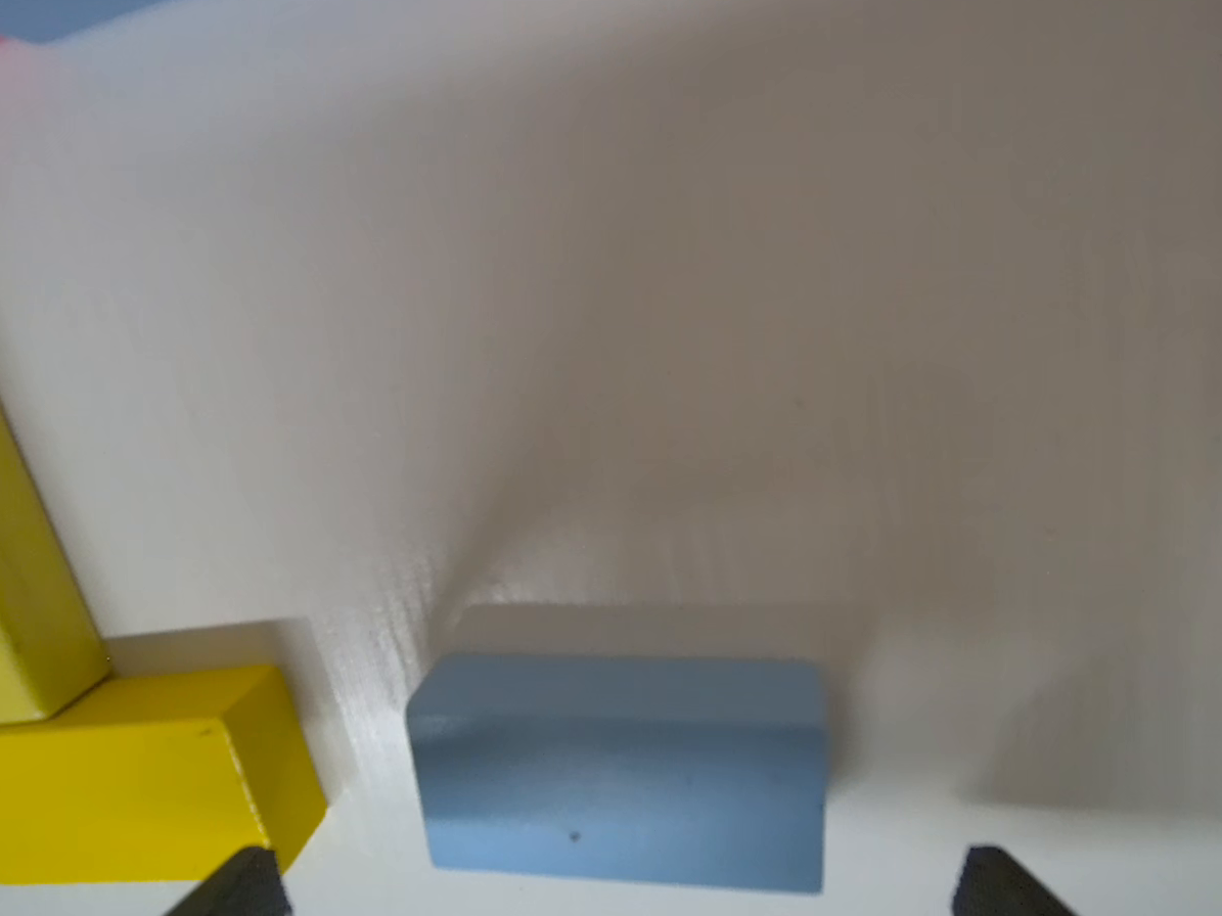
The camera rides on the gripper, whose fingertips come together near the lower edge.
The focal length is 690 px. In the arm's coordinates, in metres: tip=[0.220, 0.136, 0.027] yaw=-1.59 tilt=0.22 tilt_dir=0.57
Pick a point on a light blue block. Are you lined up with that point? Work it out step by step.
Light blue block: at (645, 769)
Spot straight below the gripper: (611, 870)
Offset right in the image ≈ 0.005 m
Offset up in the image ≈ 0.016 m
Image right, in the arm's axes = (cos(yaw), sin(yaw)) = (cos(-1.59), sin(-1.59)) = (-0.019, -1.000)
Image up, in the arm's axes = (-sin(yaw), cos(yaw)) = (1.000, -0.019)
Move = offset right × image right + offset up × image up = 0.005 × (-0.019, -1.000) + 0.016 × (1.000, -0.019) = (0.016, -0.005) m
Goal = tip + move = (0.220, 0.136) + (0.016, -0.005) = (0.236, 0.131) m
Distance to move = √(0.016² + (-0.005)²) = 0.017 m
Lined up (within 0.02 m)? 0.017 < 0.02, so yes
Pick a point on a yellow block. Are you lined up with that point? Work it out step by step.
Yellow block: at (127, 790)
Spot straight below the gripper: (611, 870)
Offset right in the image ≈ -0.082 m
Offset up in the image ≈ -0.001 m
Image right, in the arm's axes = (cos(yaw), sin(yaw)) = (cos(-1.59), sin(-1.59)) = (-0.019, -1.000)
Image up, in the arm's axes = (-sin(yaw), cos(yaw)) = (1.000, -0.019)
Move = offset right × image right + offset up × image up = -0.082 × (-0.019, -1.000) + (-0.001) × (1.000, -0.019) = (0.001, 0.082) m
Goal = tip + move = (0.220, 0.136) + (0.001, 0.082) = (0.221, 0.218) m
Distance to move = √(0.001² + 0.082²) = 0.082 m
Lined up (within 0.02 m)? 0.082 ≥ 0.02, so no
